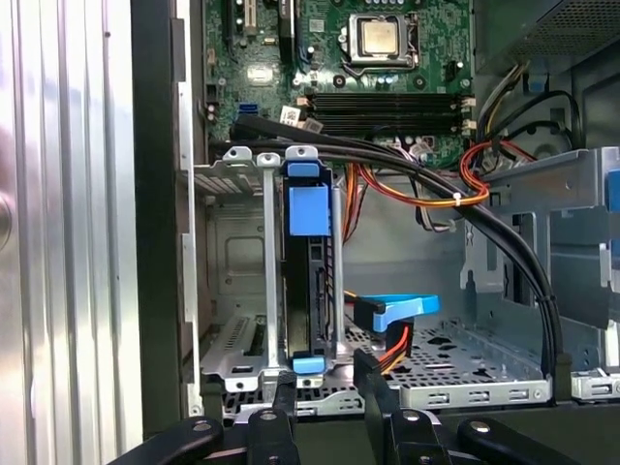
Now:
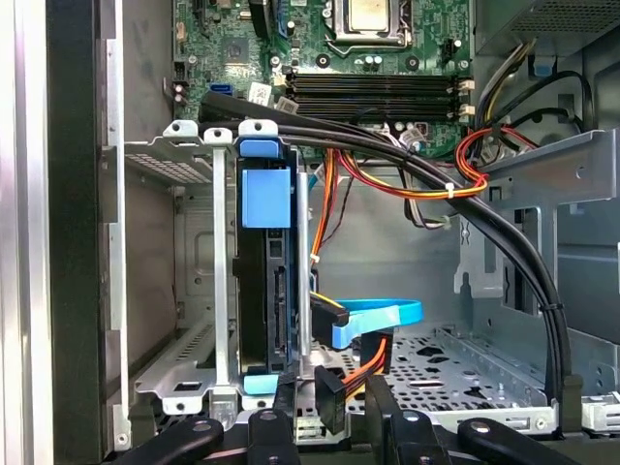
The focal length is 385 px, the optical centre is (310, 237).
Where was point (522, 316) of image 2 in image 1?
[520, 307]
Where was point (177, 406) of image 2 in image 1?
[237, 385]
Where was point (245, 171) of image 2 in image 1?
[291, 189]
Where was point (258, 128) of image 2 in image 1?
[301, 152]
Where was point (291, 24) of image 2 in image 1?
[311, 49]
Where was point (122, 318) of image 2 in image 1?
[193, 312]
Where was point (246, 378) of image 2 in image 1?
[295, 360]
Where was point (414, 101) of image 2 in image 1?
[421, 117]
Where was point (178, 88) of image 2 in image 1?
[211, 108]
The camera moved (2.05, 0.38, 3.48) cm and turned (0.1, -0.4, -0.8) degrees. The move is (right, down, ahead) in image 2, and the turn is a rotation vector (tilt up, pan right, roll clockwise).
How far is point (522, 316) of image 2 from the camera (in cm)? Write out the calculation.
Match in image 1: (520, 307)
Lens distortion: small
Without the rotation = (520, 307) rotated by (-0.1, 0.4, 0.8) degrees = (523, 311)
Shift in y = 311 - 316 = -5 px, too small to triangulate
Depth by eye ≈ 25.8 cm
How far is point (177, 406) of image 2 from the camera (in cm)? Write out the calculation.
Match in image 1: (237, 385)
Lens distortion: small
Without the rotation = (237, 385) rotated by (-0.1, 0.4, 0.8) degrees = (238, 385)
Shift in x = 238 - 177 = 61 px
Pixels from centre = 238 - 310 = -72 px
Depth = (focal length * move right - pixels from centre * move ahead) / shift = (385 * 2.05 - (-72) * 3.48) / 61 = (789.25 - (-250.56)) / 61 = 1039.81 / 61 = 17.0 cm
